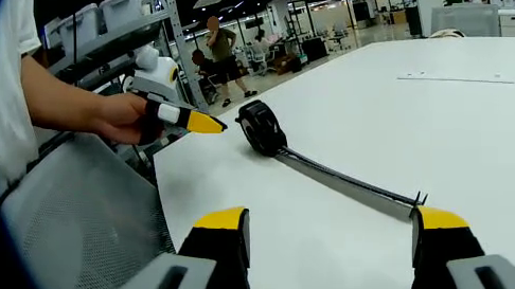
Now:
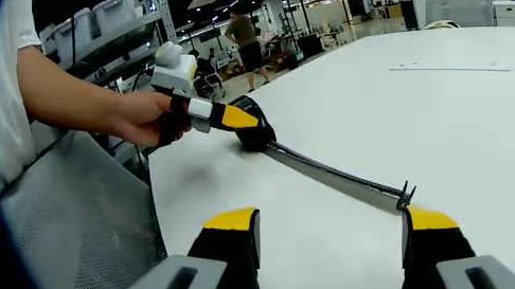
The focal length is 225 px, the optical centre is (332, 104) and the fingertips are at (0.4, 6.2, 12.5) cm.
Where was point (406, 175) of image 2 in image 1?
[417, 185]
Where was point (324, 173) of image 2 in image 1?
[337, 180]
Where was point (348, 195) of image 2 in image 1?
[360, 202]
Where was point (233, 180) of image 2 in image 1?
[241, 183]
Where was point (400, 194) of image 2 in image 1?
[412, 203]
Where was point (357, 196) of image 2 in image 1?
[370, 204]
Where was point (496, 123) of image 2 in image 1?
[500, 134]
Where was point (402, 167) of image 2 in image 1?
[412, 176]
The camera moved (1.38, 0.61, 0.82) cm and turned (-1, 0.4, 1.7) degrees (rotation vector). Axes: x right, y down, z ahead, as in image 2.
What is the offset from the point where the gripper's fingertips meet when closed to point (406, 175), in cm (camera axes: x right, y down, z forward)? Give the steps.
Same point in image 1: (417, 185)
Lens distortion: noticeable, but triangulation still works here
Corrected for the turn = (417, 185) rotated by (1, -0.4, -1.7) degrees = (417, 178)
Disparity in x = 417 - 406 = 11 px
Pixels from centre = 417 - 332 = 85 px
Depth = (focal length · move right - pixels from centre · move ahead) / disparity = (225 · 1.38 - 85 · 0.82) / 11 = (310.5 - 69.7) / 11 = 240.8 / 11 = 21.9 cm
Right of the camera ≈ 7.7 cm
Down from the camera ≈ 7.4 cm
From the fingertips = (right, down, depth) - fingertips = (7.7, 7.4, 21.9) - (0.4, 6.2, 12.5) = (7.3, 1.2, 9.4) cm
Between the fingers? no
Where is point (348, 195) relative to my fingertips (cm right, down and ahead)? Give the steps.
Same point in image 1: (360, 202)
Lens distortion: too large to triangulate
Depth by eye ≈ 21.5 cm
Right of the camera ≈ 1.6 cm
Down from the camera ≈ 9.3 cm
From the fingertips = (right, down, depth) - fingertips = (1.6, 9.3, 21.5) - (0.4, 6.2, 12.5) = (1.2, 3.1, 9.0) cm
Between the fingers? no
